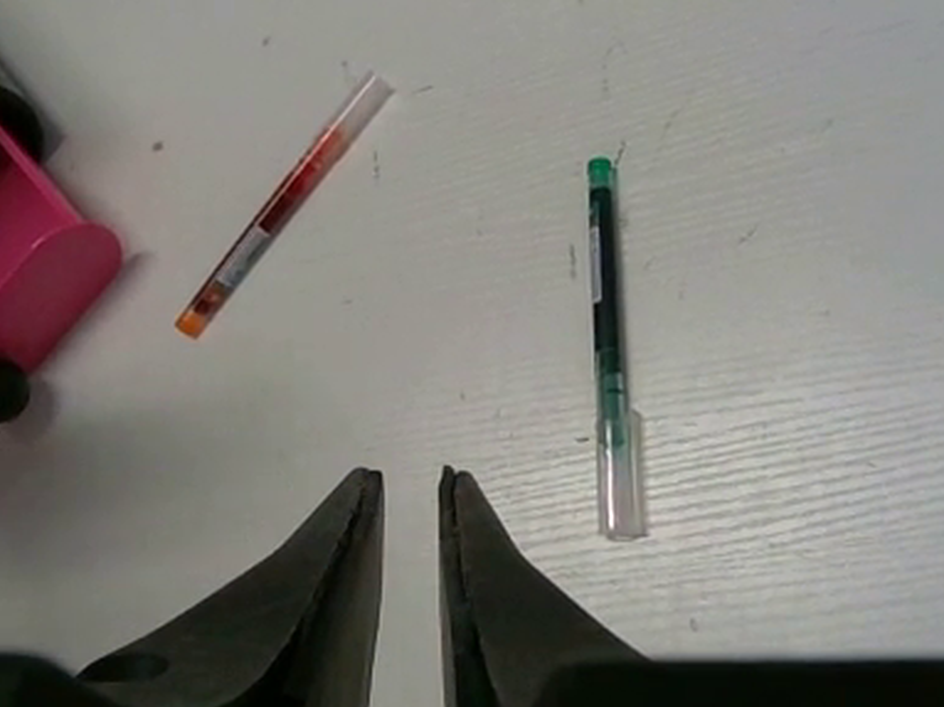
Prompt: What is the fingertip distance to the green pen at (x=617, y=422)?
1. 126 millimeters
2. 50 millimeters
3. 199 millimeters
4. 79 millimeters
Response: 3

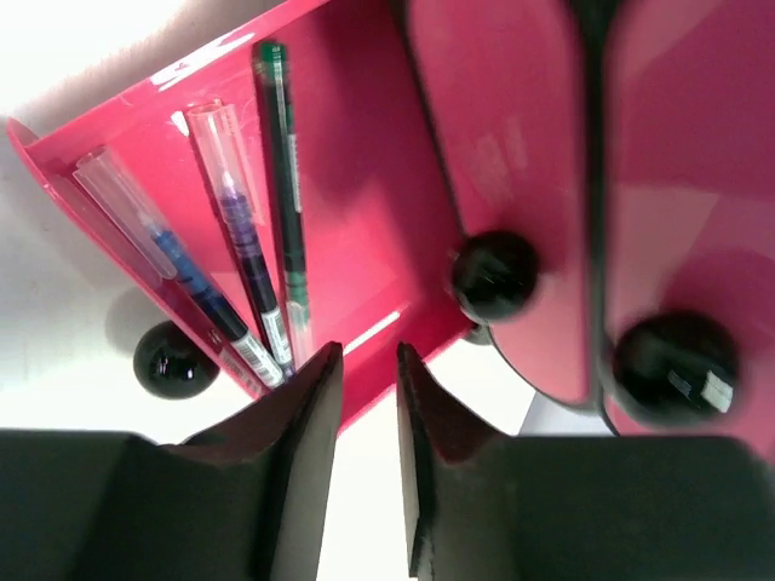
Prompt: What is the fingertip distance to the knob at (x=497, y=263)?
1. 48 millimeters
2. 122 millimeters
3. 195 millimeters
4. 77 millimeters
Response: 1

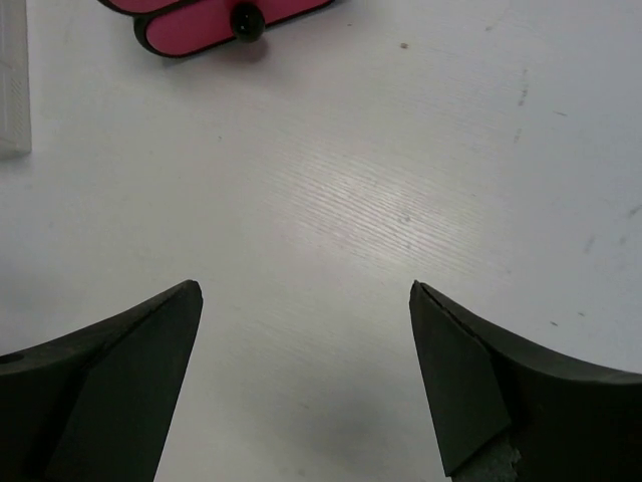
Prompt: What is the fingertip distance to the knob at (x=246, y=17)?
1. 113 millimeters
2. 438 millimeters
3. 177 millimeters
4. 279 millimeters
Response: 4

